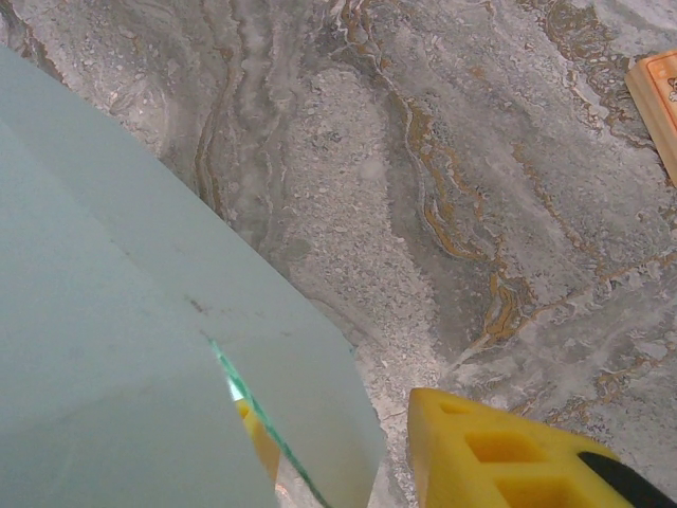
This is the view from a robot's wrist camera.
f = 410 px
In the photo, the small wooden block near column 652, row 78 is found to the right of the gripper.
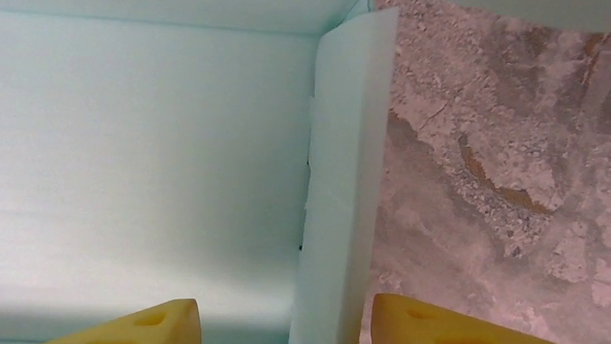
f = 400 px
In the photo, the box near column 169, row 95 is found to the left of the gripper.
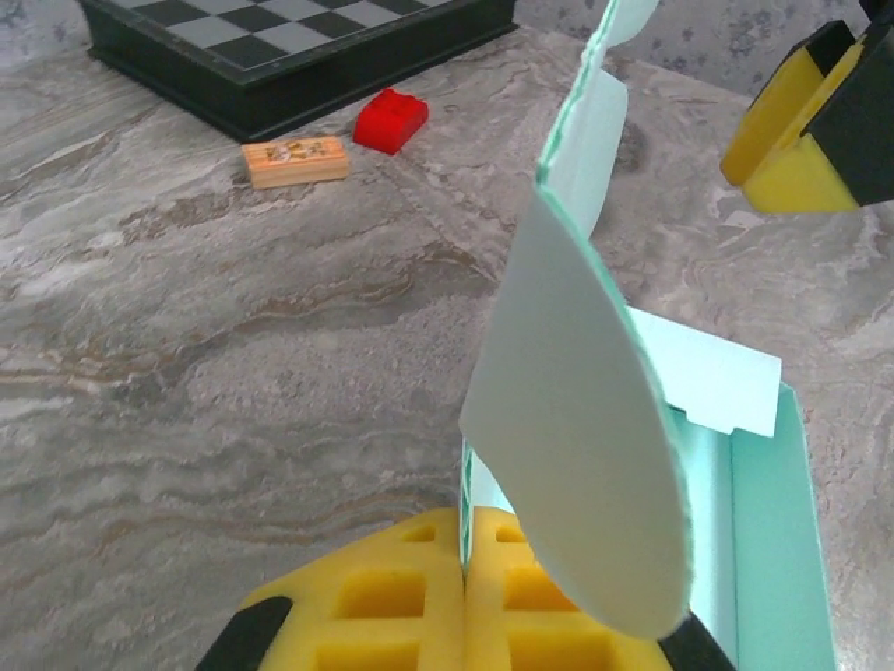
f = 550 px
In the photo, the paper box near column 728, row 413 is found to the right of the gripper.
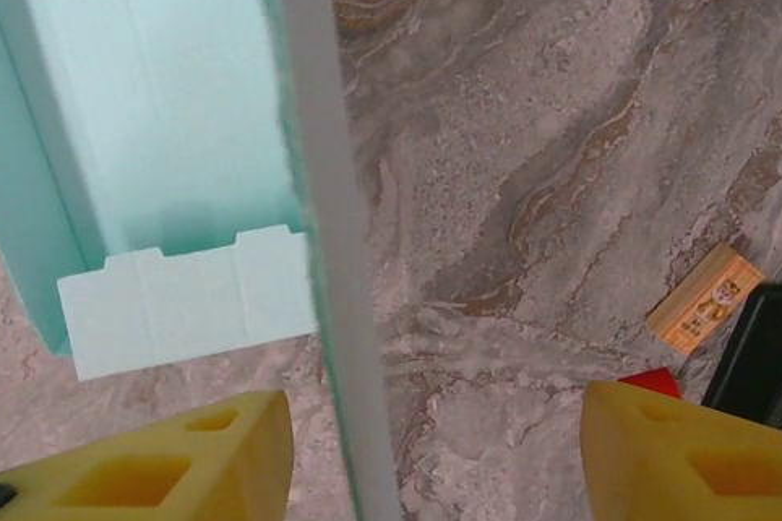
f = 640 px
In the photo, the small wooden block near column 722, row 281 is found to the right of the gripper.
